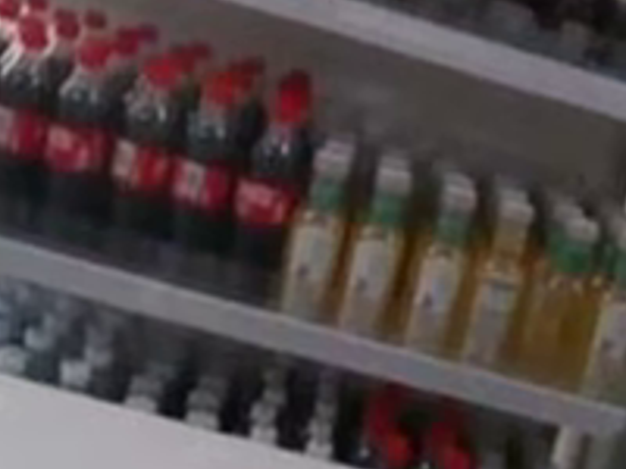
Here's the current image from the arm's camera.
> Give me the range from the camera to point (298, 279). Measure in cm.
About 118 centimeters
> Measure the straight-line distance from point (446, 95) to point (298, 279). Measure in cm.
About 42 centimeters
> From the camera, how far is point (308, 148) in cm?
About 121 centimeters
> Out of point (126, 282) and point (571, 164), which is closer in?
Point (126, 282)
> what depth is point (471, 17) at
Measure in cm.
About 118 centimeters
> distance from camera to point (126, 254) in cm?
About 120 centimeters
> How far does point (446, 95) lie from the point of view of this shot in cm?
About 145 centimeters
